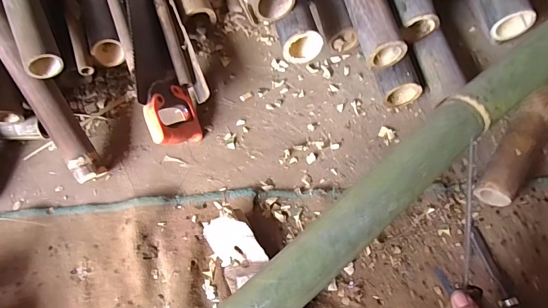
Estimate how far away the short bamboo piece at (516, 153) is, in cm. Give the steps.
Opposite edges: (540, 114), (488, 205)
Real size ≈ 17.8 cm
Size in pixels = √((540 − 488)² + (205 − 114)²) = 105 px
Focal length ≈ 370 px
Depth = focal length × real size / size in pixels = 370 × 17.8 / 105 = 62.7 cm
